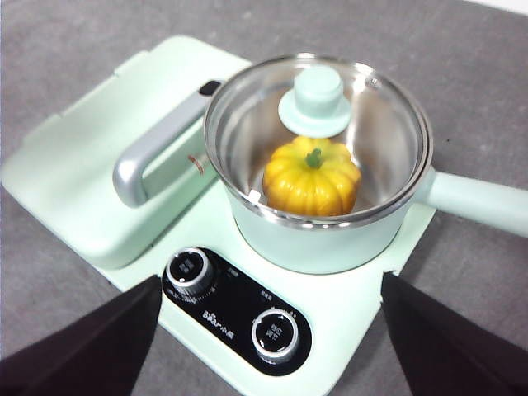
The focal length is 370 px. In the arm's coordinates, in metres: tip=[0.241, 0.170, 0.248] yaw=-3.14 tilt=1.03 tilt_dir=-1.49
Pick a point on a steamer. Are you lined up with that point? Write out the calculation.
Steamer: pixel (330, 232)
Going straight down, the gripper lands at: (300, 389)
Gap right in the picture ≈ 0.026 m
Gap up in the picture ≈ 0.073 m
Picture right, in the arm's axes = (cos(yaw), sin(yaw)) = (cos(-3.14), sin(-3.14)) = (-1.000, -0.002)
Picture up, in the arm's axes = (-sin(yaw), cos(yaw)) = (0.002, -1.000)
Move = gap right × picture right + gap up × picture up = 0.026 × (-1.000, -0.002) + 0.073 × (0.002, -1.000) = (-0.026, -0.073) m
Goal = tip + move = (0.241, 0.170) + (-0.026, -0.073) = (0.215, 0.097) m
Distance to move = √((-0.026)² + (-0.073)²) = 0.077 m
Lined up (within 0.02 m)? 0.077 ≥ 0.02, so no
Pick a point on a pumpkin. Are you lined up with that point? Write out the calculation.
Pumpkin: pixel (313, 176)
Going straight down, the gripper lands at: (300, 389)
Gap right in the picture ≈ 0.018 m
Gap up in the picture ≈ 0.138 m
Picture right, in the arm's axes = (cos(yaw), sin(yaw)) = (cos(-3.14), sin(-3.14)) = (-1.000, -0.002)
Picture up, in the arm's axes = (-sin(yaw), cos(yaw)) = (0.002, -1.000)
Move = gap right × picture right + gap up × picture up = 0.018 × (-1.000, -0.002) + 0.138 × (0.002, -1.000) = (-0.018, -0.138) m
Goal = tip + move = (0.241, 0.170) + (-0.018, -0.138) = (0.223, 0.032) m
Distance to move = √((-0.018)² + (-0.138)²) = 0.139 m
Lined up (within 0.02 m)? 0.139 ≥ 0.02, so no
